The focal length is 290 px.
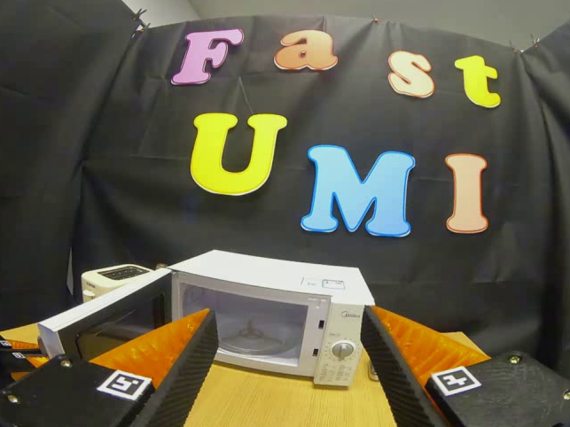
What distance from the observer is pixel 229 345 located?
541 mm

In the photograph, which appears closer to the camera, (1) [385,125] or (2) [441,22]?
(1) [385,125]

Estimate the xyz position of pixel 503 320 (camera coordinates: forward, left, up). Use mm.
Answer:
(720, -766, -447)

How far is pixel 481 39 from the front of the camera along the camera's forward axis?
2.683ft

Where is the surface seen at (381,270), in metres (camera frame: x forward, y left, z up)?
(0.835, -0.299, -0.205)

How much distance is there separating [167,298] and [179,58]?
102.5 centimetres

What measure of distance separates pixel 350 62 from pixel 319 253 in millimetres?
769

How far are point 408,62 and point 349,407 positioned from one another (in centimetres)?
119.8

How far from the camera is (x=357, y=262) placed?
847 millimetres

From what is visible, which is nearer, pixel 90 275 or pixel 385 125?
pixel 90 275

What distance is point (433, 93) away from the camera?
0.84m

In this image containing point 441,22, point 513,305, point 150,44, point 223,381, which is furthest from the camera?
point 441,22

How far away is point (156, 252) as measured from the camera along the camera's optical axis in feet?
2.96

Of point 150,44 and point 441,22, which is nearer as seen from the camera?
point 150,44

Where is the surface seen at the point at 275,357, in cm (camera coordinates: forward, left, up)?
(53.6, 2.1, -34.9)

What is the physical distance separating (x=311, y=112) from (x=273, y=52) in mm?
334

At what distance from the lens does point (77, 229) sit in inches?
34.72

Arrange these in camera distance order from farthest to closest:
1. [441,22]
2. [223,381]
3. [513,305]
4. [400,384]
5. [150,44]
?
[441,22], [150,44], [513,305], [223,381], [400,384]

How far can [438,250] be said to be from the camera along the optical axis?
0.81m

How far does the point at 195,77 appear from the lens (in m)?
0.93

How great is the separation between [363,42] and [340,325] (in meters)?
1.07

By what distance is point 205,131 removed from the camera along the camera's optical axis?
90.9 centimetres

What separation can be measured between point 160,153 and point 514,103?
138.1 centimetres
